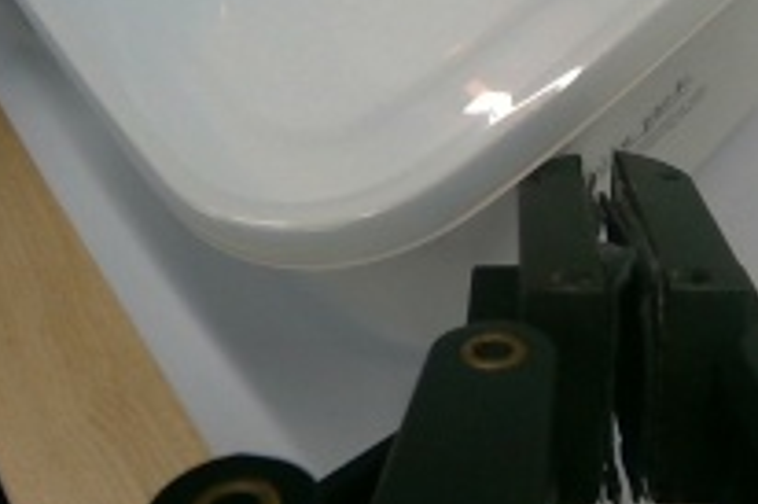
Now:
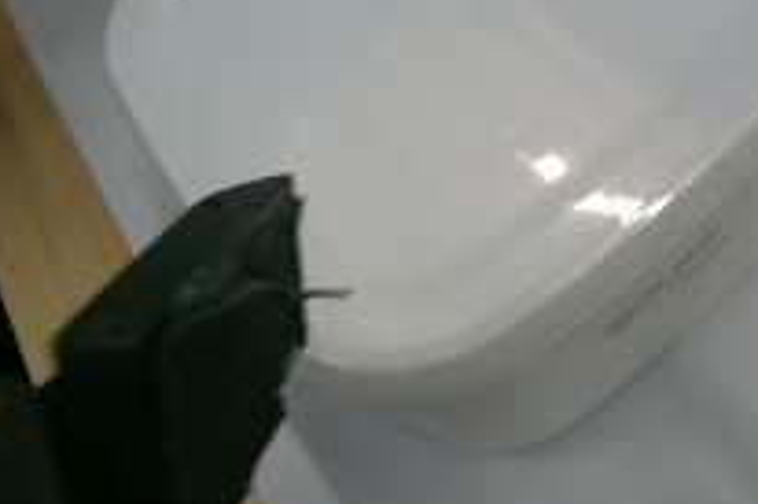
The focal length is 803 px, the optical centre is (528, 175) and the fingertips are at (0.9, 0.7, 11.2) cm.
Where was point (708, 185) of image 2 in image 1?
[659, 29]
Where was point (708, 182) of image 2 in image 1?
[659, 25]
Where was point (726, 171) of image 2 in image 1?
[683, 11]
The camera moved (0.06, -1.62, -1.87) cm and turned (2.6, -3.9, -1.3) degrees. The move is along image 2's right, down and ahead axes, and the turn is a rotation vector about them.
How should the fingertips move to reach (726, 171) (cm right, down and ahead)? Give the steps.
In image 1: (683, 11)
Lens distortion: small
With the camera's turn undone = (683, 11) rotated by (-2.6, 3.9, 1.3) degrees = (742, 51)
Disparity in y = 51 − 171 = -120 px
Pixels from centre = 51 − 175 = -124 px
Depth = (focal length × move down − pixels from centre × move ahead) ÷ disparity = (803 × (-1.62) − (-124) × (-1.87)) ÷ (-120) = (-1300.86 − 231.88) ÷ (-120) = -1532.74 ÷ (-120) = 12.8 cm
Right of the camera = (x − centre x) × depth ÷ focal length = (726 − 528) × 12.8 ÷ 803 = 3.2 cm
Down from the camera = (y − centre y) × depth ÷ focal length = (171 − 175) × 12.8 ÷ 803 = -0.1 cm
Offset = (right, down, depth) − fingertips = (3.2, -0.1, 12.8) − (0.9, 0.7, 11.2) = (2.3, -0.8, 1.6) cm
Between the fingers? no
